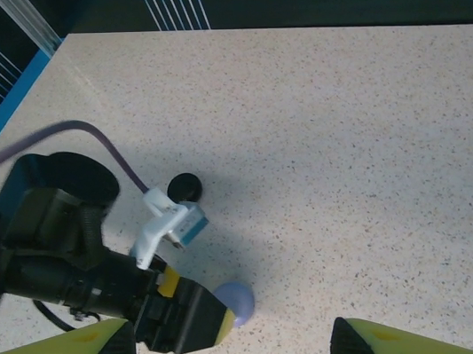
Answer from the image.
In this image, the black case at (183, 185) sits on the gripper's left.
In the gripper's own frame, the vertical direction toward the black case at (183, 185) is down.
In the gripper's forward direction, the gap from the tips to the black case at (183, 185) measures 0.366 m.
